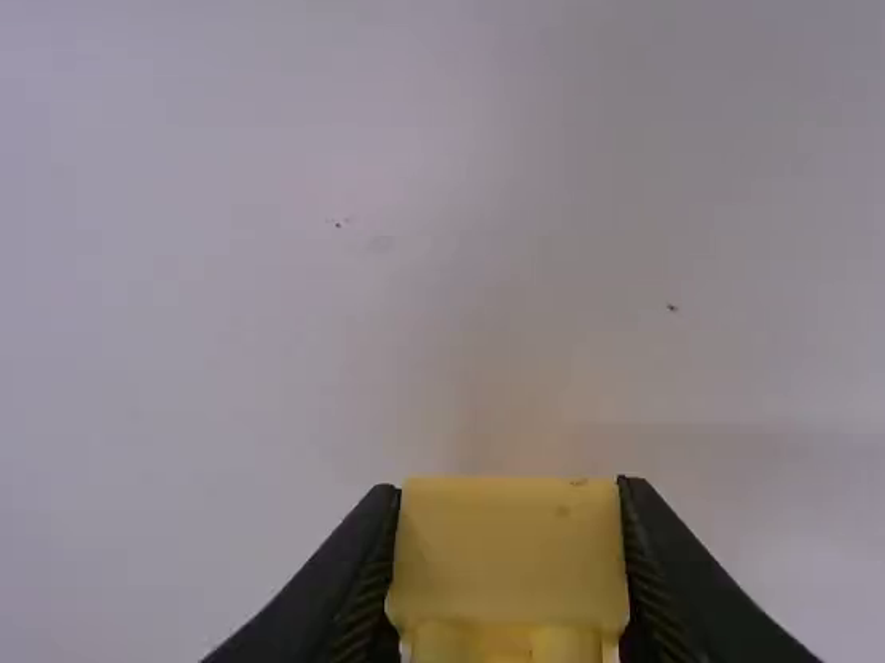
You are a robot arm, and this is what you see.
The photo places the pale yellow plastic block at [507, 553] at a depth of 3.3 in.
